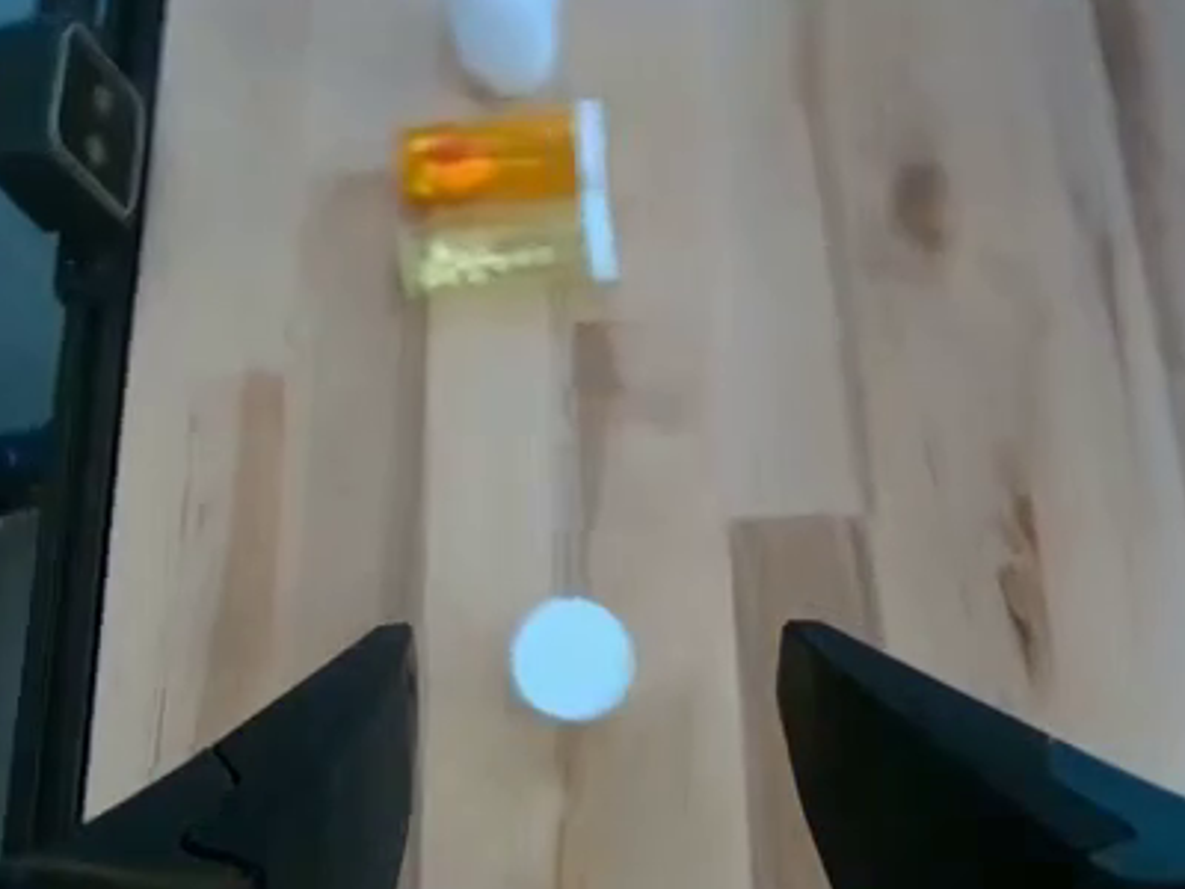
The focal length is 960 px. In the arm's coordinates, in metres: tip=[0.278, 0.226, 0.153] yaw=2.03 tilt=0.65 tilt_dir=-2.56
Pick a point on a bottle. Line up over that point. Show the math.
Bottle: pixel (573, 659)
Going straight down, the gripper lands at: (616, 729)
Offset right in the image ≈ -0.009 m
Offset up in the image ≈ 0.012 m
Image right, in the arm's axes = (cos(yaw), sin(yaw)) = (cos(2.03), sin(2.03)) = (-0.443, 0.896)
Image up, in the arm's axes = (-sin(yaw), cos(yaw)) = (-0.896, -0.443)
Move = offset right * image right + offset up * image up = -0.009 * (-0.443, 0.896) + 0.012 * (-0.896, -0.443) = (-0.007, -0.013) m
New position = tip + move = (0.278, 0.226) + (-0.007, -0.013) = (0.271, 0.213) m
Length of the move = sqrt((-0.007)^2 + (-0.013)^2) = 0.015 m
Lined up to begin with (within 0.02 m)? 0.015 < 0.02, so yes
